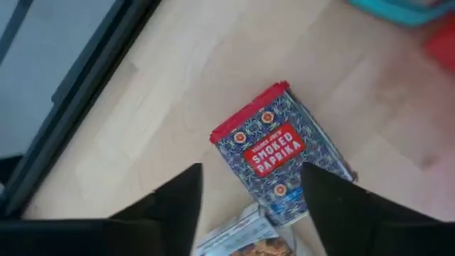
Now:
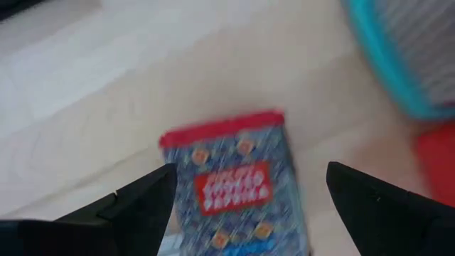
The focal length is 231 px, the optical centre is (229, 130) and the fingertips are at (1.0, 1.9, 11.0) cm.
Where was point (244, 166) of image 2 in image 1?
[274, 131]
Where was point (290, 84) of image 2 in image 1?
[288, 53]
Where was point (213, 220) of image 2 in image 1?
[270, 177]
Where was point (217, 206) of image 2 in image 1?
[268, 166]
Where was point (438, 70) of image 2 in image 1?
out of view
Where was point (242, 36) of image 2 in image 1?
[237, 39]
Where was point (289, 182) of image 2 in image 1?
[313, 129]
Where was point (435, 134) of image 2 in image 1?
[445, 30]
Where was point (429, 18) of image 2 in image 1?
out of view
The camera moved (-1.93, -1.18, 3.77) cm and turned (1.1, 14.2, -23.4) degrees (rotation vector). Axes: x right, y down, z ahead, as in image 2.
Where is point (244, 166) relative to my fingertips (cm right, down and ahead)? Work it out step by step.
Same point in image 1: (274, 131)
Lens distortion: small
With the camera's turn undone = (274, 131) rotated by (-1.1, -14.2, 23.4) degrees = (213, 141)
Parallax in x = 213 - 244 = -31 px
Pixels from centre = 213 - 229 = -16 px
Depth = (focal length * move right - pixels from centre * move ahead) / parallax = (231 * (-1.93) - (-16) * 3.77) / (-31) = (-445.83 - (-60.32)) / (-31) = -385.51 / (-31) = 12.4 cm
Right of the camera = (x - centre x) * depth / focal length = (244 - 229) * 12.4 / 231 = 0.8 cm
Down from the camera = (y - centre y) * depth / focal length = (166 - 130) * 12.4 / 231 = 1.9 cm
Offset = (right, down, depth) - fingertips = (0.8, 1.9, 12.4) - (1.0, 1.9, 11.0) = (-0.2, 0.0, 1.4) cm
Between the fingers? maybe
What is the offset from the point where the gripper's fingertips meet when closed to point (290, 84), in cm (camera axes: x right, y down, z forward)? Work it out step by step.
Same point in image 1: (288, 53)
Lens distortion: small
With the camera's turn undone = (288, 53) rotated by (-1.1, -14.2, 23.4) degrees = (254, 78)
Parallax in x = 254 - 290 = -36 px
Pixels from centre = 254 - 229 = 25 px
Depth = (focal length * move right - pixels from centre * move ahead) / parallax = (231 * (-1.93) - 25 * 3.77) / (-36) = (-445.83 - 94.25) / (-36) = -540.08 / (-36) = 15.0 cm
Right of the camera = (x - centre x) * depth / focal length = (290 - 229) * 15.0 / 231 = 4.0 cm
Down from the camera = (y - centre y) * depth / focal length = (84 - 130) * 15.0 / 231 = -3.0 cm
Offset = (right, down, depth) - fingertips = (4.0, -3.0, 15.0) - (1.0, 1.9, 11.0) = (3.0, -4.9, 4.0) cm
Between the fingers? no
